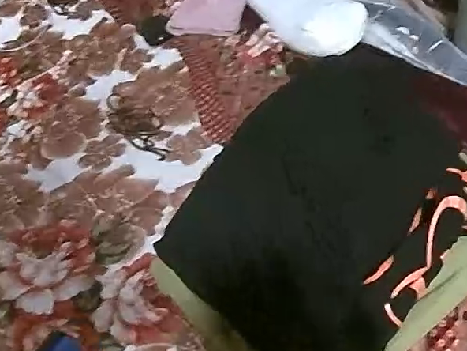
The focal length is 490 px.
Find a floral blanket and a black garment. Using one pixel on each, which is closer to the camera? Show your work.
Floral blanket: at (29, 159), depth ≈ 77.4 cm
Black garment: at (314, 190), depth ≈ 45.2 cm
Compare the depths: 45.2 < 77.4
Closer to the camera: black garment
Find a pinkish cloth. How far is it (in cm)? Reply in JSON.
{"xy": [213, 9], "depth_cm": 94.7}
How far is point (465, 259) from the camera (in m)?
0.491
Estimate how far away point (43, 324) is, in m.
0.571
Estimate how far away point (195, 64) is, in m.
0.890
